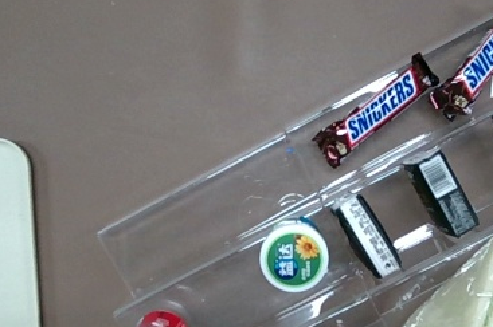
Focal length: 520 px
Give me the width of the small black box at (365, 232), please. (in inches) About 1.1 inches.
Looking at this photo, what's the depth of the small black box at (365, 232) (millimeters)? About 435 millimeters.
